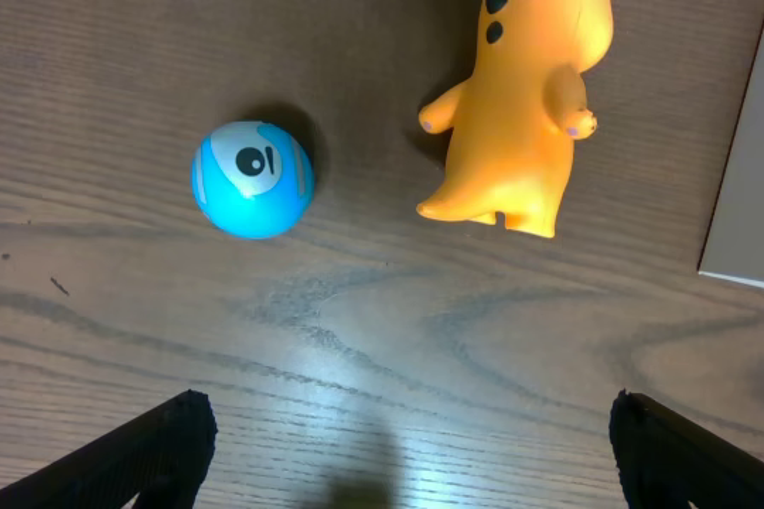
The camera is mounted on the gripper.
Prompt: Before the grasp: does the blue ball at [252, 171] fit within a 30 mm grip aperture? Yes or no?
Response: No.

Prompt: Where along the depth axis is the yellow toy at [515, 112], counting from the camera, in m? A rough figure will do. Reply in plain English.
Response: The estimated depth of the yellow toy at [515, 112] from the camera is 0.21 m.

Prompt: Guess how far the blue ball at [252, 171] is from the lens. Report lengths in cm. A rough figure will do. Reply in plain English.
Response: Relative to the camera, the blue ball at [252, 171] sits at a depth of 21 cm.

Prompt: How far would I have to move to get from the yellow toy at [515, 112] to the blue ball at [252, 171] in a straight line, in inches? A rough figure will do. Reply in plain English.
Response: The distance of the yellow toy at [515, 112] from the blue ball at [252, 171] is about 5 in.

